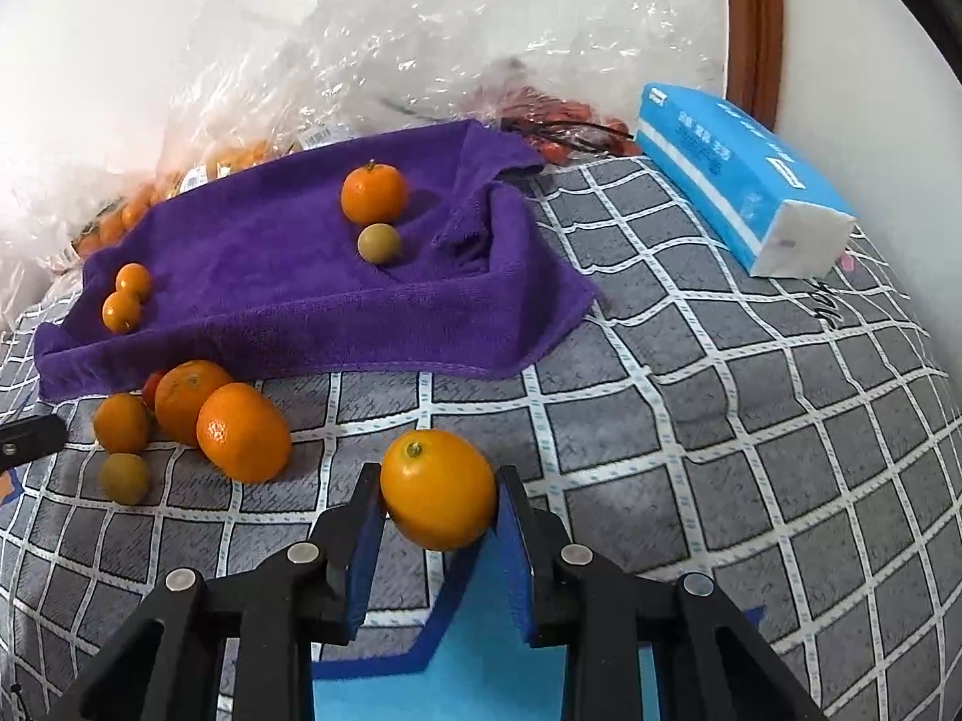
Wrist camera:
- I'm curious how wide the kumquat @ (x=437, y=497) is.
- 0.030 metres
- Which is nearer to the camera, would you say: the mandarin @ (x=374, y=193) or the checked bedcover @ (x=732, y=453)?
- the checked bedcover
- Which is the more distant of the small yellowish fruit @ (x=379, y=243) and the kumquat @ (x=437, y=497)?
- the small yellowish fruit
